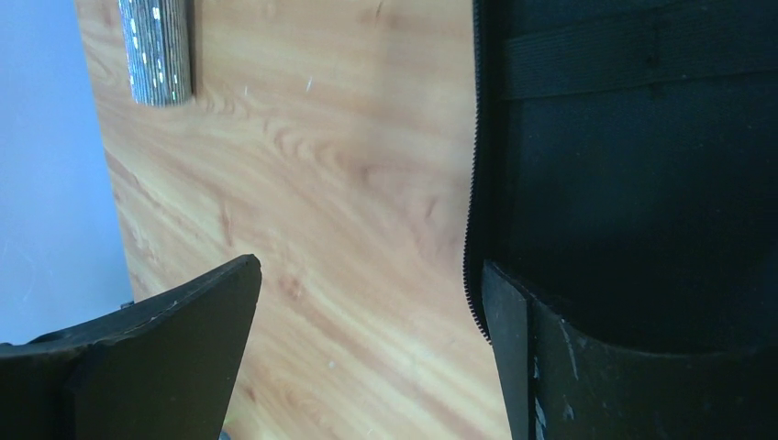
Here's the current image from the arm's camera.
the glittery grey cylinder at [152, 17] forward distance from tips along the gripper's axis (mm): 171
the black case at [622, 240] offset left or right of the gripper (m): right 0.076
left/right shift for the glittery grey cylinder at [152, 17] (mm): left 141
